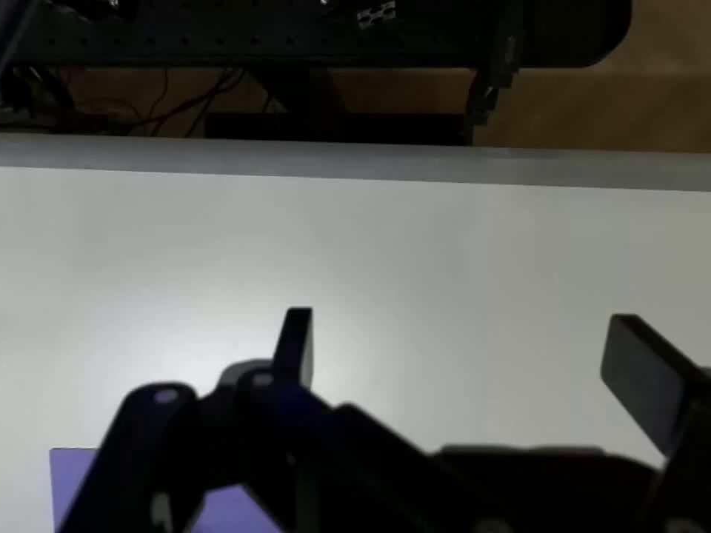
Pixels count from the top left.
Prompt: Could you estimate how far the point at <231, 511> is from the camera in m? Number only.
Response: 0.543

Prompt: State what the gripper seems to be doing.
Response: hovering open, not holding anything visible

Prompt: The point at <658, 100>: how much farther than the point at <249, 28> in m? Number only.
Response: 0.741

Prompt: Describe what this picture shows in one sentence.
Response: A black robotic gripper with its jaws open is over a mostly bare white surface, with a flat purple item partly hidden at the lower left and dark equipment and cables beyond the far edge.

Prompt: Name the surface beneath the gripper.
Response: a white tabletop

